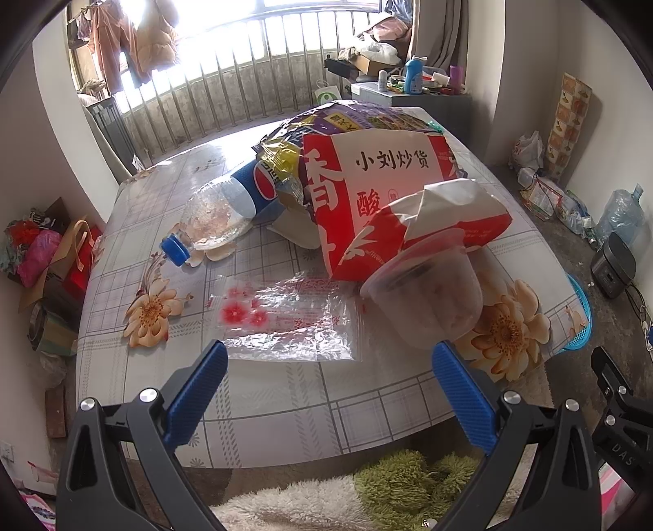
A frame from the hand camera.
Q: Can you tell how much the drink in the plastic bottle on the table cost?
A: No, I can't tell its price from the photo.
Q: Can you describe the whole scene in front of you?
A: A table with a flower-patterned cover holds a clear plastic bottle with a blue cap, a clear plastic tub, a transparent bag and some colourful food packaging. Behind it is a bright window with railings and hanging clothes, and assorted household items sit along the walls and floor. Your two blue-padded gripper jaws are in the foreground.
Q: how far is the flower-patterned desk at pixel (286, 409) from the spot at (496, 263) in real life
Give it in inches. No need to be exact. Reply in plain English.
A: Roughly 9 inches.
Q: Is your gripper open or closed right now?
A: It's open.
